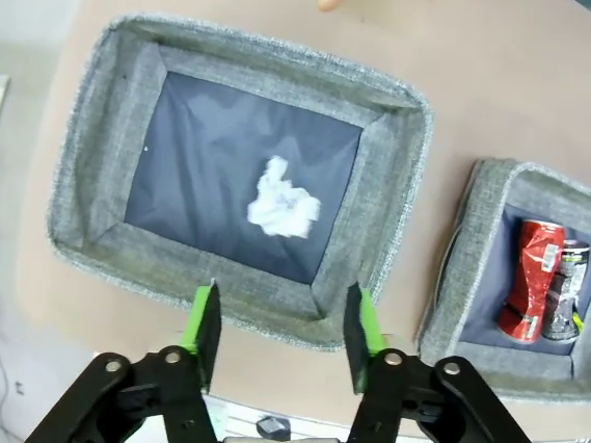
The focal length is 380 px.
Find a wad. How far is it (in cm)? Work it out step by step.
Position in the image: (285, 199)
Edge pixels: (257, 188), (318, 216)
Size in the image = √((318 − 257)² + (216 − 188)²) = 67 px
True size ≈ 6.4 cm
Distance = focal length × true size ÷ size in the image = 380 × 6.4 ÷ 67 = 36.3 cm
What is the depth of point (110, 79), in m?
0.312
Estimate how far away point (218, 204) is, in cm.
36.3
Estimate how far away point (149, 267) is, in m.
0.351
